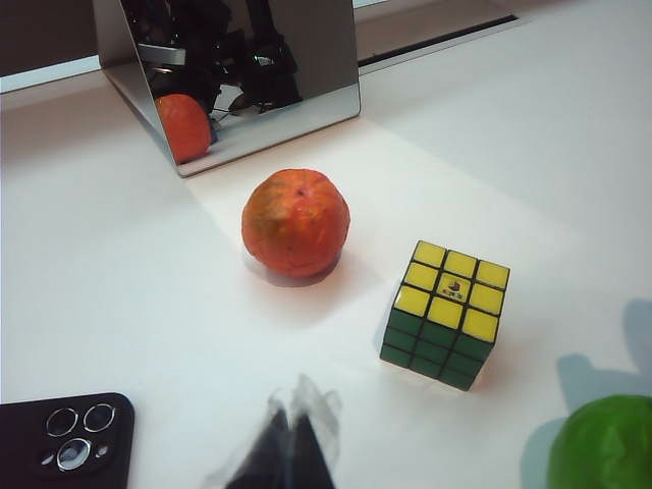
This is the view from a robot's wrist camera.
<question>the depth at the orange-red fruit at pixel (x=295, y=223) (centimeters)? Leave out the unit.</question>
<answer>28.9</answer>
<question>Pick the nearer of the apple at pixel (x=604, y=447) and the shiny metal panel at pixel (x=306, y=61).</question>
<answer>apple</answer>
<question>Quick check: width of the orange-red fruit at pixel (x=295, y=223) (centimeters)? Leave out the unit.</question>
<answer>7.1</answer>
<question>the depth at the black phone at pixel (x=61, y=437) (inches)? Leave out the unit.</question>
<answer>9.7</answer>
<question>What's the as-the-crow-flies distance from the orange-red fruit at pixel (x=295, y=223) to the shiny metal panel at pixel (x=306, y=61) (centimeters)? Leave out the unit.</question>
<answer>20.0</answer>
